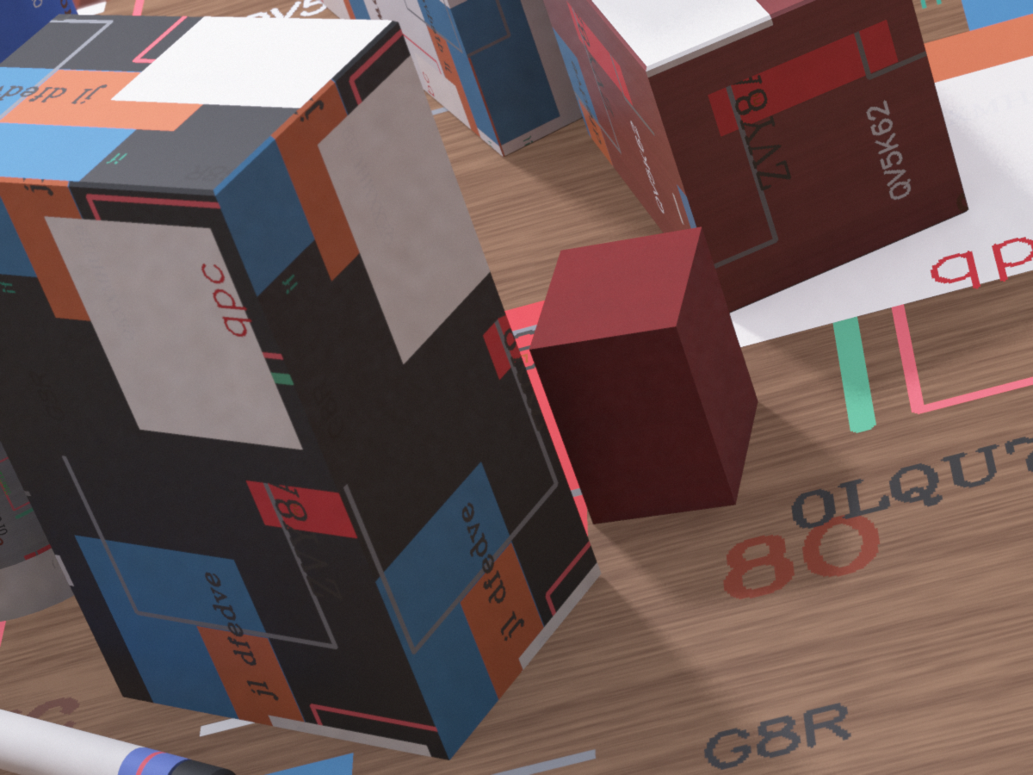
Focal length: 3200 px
| the block at (646, 376) depth value | 72 cm. |
| farther item, the spot at pixel (373, 145) vs the spot at pixel (908, 208) | The spot at pixel (908, 208). |
| the box at (271, 379) depth value | 64 cm. |
